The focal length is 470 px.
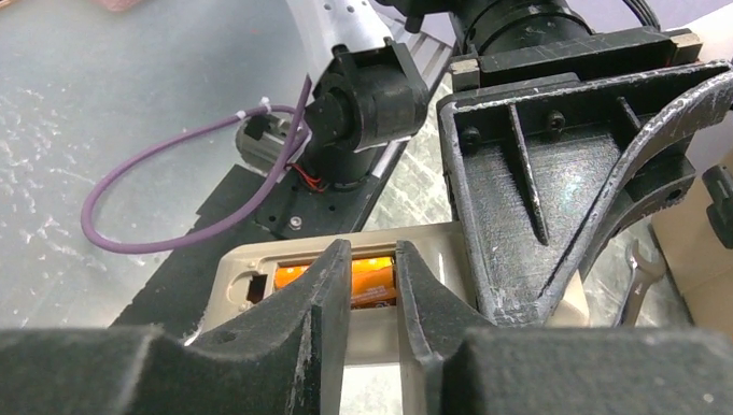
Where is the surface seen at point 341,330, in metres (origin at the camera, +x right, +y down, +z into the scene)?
(-0.006, 0.029, 0.112)

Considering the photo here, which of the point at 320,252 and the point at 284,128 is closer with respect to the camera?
the point at 320,252

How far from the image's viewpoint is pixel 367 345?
15.1cm

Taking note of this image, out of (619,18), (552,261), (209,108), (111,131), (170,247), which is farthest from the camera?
(619,18)

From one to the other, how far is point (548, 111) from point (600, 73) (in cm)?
3.0

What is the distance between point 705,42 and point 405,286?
15.2 centimetres

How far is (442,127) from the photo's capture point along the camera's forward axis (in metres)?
0.161

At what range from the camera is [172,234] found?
0.395m

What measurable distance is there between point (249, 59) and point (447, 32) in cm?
28.2

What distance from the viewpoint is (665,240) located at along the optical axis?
20.72 inches

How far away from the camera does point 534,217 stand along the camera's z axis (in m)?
0.145

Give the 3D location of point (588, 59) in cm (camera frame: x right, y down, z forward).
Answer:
(8.0, -5.3, 16.2)

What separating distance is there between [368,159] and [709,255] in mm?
367

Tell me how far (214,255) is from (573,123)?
312 millimetres

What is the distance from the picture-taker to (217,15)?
56.1cm

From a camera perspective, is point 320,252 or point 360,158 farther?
point 360,158

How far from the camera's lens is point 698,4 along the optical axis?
492mm

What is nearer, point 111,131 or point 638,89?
point 638,89

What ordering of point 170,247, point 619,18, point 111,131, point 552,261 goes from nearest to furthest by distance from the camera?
point 552,261 < point 170,247 < point 111,131 < point 619,18

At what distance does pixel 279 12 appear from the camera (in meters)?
0.595

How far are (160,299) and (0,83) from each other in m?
0.264

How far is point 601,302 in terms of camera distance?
0.476m

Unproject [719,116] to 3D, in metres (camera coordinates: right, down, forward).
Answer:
(0.124, -0.032, 0.156)
